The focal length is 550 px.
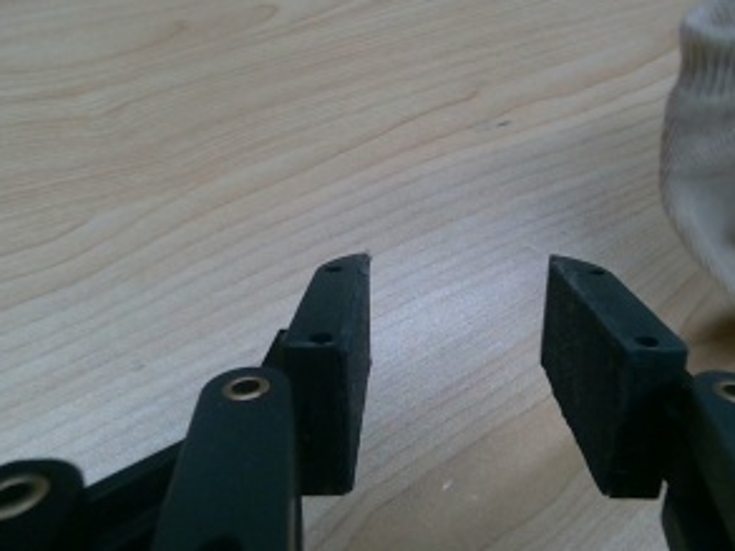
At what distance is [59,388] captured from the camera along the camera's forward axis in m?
0.146

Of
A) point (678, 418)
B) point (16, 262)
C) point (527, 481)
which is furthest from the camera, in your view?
point (16, 262)

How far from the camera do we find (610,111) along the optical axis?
231 millimetres

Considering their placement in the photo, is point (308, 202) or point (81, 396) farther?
point (308, 202)

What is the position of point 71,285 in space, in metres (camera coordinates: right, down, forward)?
(-0.085, 0.003, 0.163)

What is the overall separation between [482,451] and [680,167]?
9.8cm

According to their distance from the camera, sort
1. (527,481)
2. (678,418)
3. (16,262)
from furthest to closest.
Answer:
(16,262) → (527,481) → (678,418)

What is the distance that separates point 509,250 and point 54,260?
14.2 cm

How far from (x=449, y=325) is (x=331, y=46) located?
14.6 centimetres

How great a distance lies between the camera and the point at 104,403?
0.144m

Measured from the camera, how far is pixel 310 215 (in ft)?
0.607

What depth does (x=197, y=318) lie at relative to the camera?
0.160 m

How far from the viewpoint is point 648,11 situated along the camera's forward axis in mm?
286

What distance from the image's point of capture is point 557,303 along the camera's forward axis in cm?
9.7

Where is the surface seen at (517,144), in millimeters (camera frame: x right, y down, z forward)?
(60, -52, 214)

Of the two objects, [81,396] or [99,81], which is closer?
[81,396]

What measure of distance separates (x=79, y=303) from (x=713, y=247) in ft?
0.607

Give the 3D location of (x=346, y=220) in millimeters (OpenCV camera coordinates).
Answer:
(-7, -19, 185)

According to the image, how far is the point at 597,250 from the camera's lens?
18.5 cm

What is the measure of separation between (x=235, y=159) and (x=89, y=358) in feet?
0.272

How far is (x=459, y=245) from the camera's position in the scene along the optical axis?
18.2 cm

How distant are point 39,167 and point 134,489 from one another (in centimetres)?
16.0

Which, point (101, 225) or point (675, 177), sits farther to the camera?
point (101, 225)
